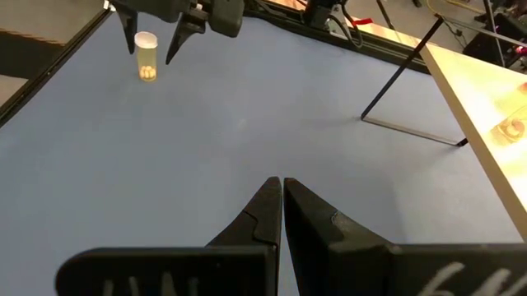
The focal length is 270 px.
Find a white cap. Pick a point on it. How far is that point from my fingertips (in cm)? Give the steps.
Where the fingertips would meet: pixel (288, 193), depth ≈ 10.9 cm
White cap: pixel (145, 38), depth ≈ 33.5 cm
Ahead = object depth − fingertip depth = 33.5 − 10.9 = 22.6 cm
Right of the fingertips ≈ -15.7 cm
Down from the fingertips ≈ -15.6 cm
Distance = √(ahead² + right² + down²) = √(22.6² + (-15.7)² + (-15.6)²) = 31.6 cm
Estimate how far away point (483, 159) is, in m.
0.23
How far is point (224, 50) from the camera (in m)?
0.46
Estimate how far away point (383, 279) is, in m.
0.04
